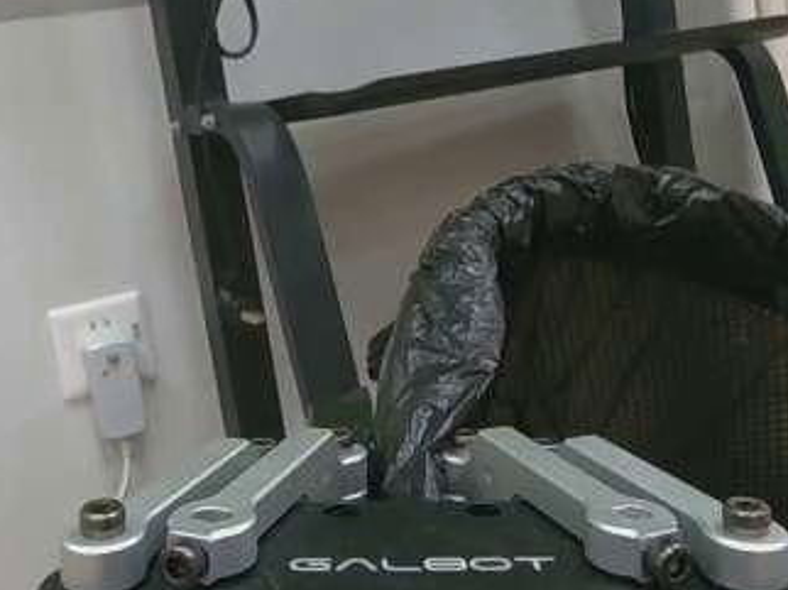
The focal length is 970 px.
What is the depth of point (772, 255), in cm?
28.1
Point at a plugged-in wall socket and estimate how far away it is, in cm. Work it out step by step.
Pixel: (106, 319)
Edge pixels: (57, 355), (148, 337)
Apparent size = sqrt((148 - 57)^2 + (355 - 337)^2) = 93 px
Actual size ≈ 8.2 cm
Depth = focal length * actual size / apparent size = 970 * 8.2 / 93 = 85.5 cm
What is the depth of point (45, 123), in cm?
85.6
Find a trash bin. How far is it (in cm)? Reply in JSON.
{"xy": [661, 312], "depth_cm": 28.7}
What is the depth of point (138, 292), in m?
0.897
